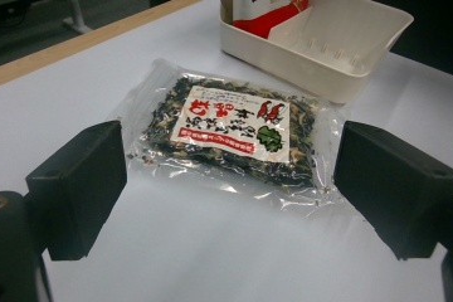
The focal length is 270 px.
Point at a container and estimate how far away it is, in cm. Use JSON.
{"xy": [324, 49], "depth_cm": 44.6}
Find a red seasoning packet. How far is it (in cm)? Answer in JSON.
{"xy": [257, 14], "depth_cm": 37.9}
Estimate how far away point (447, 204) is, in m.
0.069
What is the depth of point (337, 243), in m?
0.241
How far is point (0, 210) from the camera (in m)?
0.061
